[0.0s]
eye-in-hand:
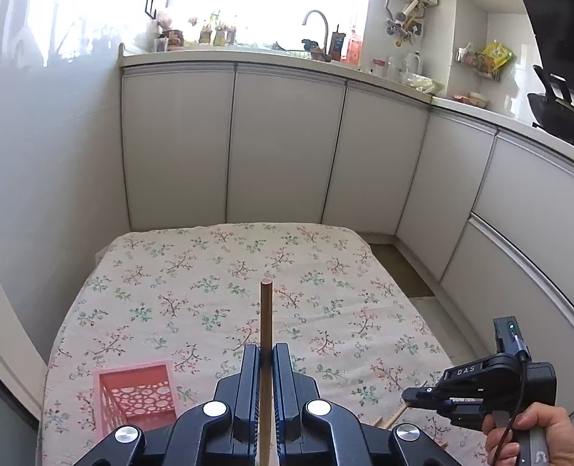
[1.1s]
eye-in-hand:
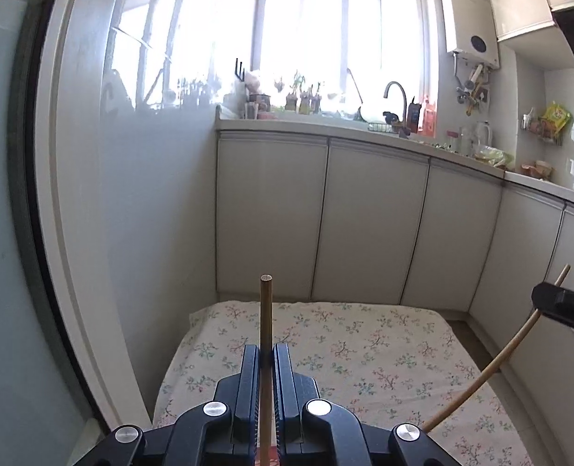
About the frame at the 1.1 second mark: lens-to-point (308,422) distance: 0.067 m.
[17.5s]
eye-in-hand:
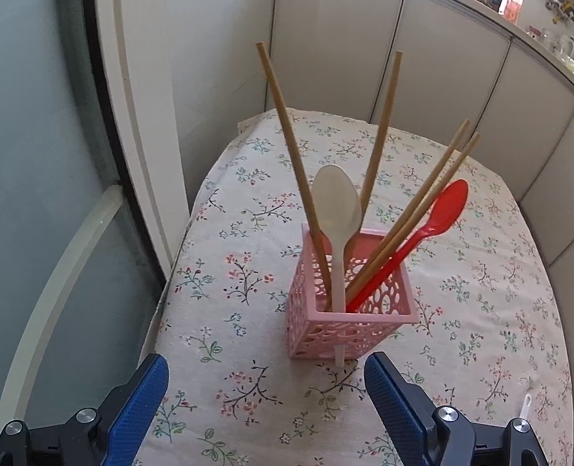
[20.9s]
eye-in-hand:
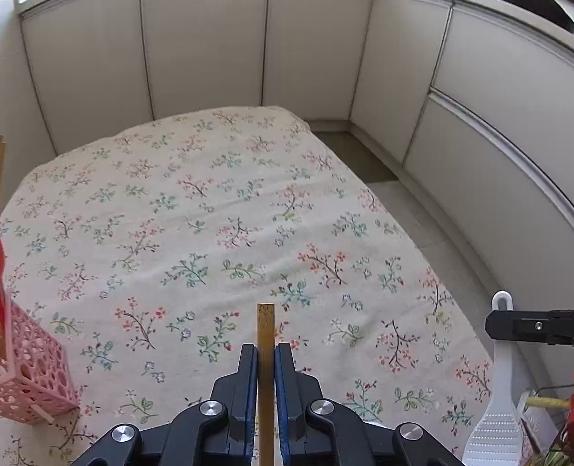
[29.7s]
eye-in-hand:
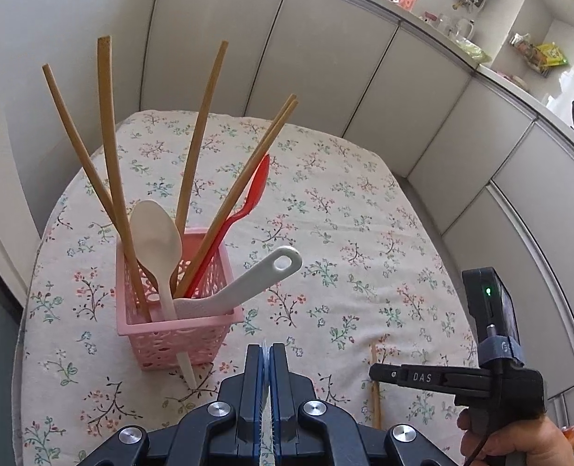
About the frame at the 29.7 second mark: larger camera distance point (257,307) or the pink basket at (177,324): Point (257,307).
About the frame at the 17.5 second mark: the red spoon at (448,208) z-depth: 0.179 m.
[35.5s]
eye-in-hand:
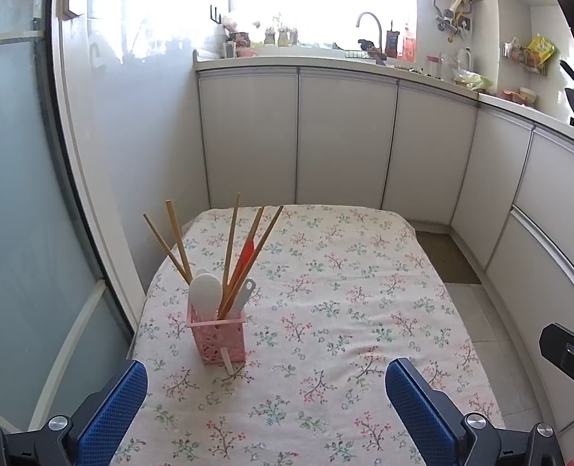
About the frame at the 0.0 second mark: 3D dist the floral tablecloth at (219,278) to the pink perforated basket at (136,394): 0.291 m.
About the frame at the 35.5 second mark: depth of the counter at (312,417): 0.330 m.
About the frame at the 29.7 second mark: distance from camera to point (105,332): 0.213 m.
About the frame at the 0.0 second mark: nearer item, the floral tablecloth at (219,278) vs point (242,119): The floral tablecloth at (219,278).
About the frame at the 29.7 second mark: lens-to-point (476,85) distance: 0.896 m.
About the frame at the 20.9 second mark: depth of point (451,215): 0.815 m.
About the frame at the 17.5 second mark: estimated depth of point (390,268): 0.201 m.
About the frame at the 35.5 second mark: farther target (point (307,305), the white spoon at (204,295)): Point (307,305).
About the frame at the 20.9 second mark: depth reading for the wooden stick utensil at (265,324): 0.118 m.
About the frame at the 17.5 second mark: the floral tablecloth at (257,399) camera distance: 0.211 m.
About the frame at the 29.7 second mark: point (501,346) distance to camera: 0.143 m.
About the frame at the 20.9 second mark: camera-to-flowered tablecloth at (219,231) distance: 0.339 m.
